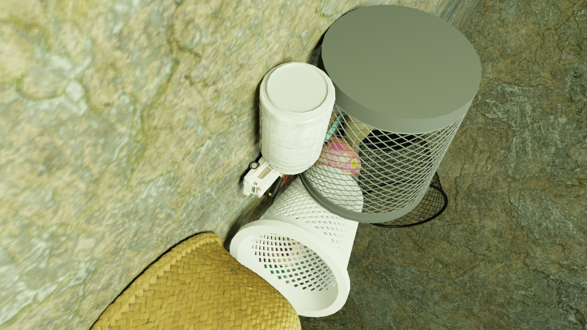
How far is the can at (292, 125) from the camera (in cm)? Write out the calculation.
Edges: (296, 61), (296, 174)
Real size ≈ 12.9 cm
Apparent size = 174 - 61 = 113 px
Focal length ≈ 420 px
Depth = focal length · real size / apparent size = 420 · 12.9 / 113 = 47.9 cm
